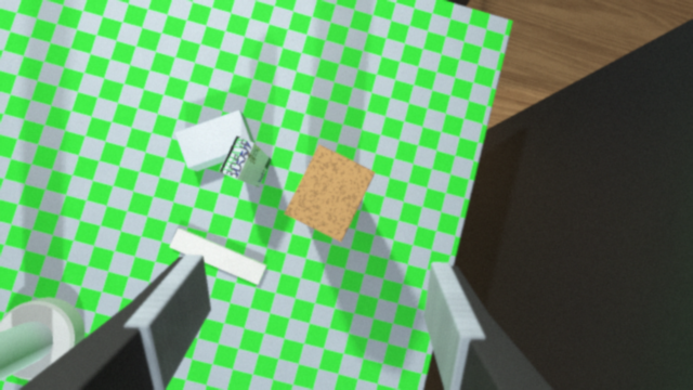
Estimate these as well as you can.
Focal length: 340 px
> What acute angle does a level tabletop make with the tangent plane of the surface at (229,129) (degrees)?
0°.
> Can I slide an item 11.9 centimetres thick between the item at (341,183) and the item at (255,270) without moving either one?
Nope.
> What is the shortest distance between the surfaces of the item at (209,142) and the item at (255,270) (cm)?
7.5 centimetres.
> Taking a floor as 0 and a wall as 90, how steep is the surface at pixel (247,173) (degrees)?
90°.
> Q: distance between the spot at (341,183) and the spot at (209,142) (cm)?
22.5 centimetres.
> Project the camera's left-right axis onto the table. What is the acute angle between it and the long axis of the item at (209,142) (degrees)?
21°.
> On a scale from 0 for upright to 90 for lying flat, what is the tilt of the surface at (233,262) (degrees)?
90°.
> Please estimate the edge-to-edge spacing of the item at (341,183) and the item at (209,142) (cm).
8.9 centimetres.
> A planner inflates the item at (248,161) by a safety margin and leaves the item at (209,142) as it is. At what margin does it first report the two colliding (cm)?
0.5 centimetres.
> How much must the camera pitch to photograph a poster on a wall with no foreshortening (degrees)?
86°.
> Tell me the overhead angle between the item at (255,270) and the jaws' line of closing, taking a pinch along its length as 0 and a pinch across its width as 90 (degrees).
22°.
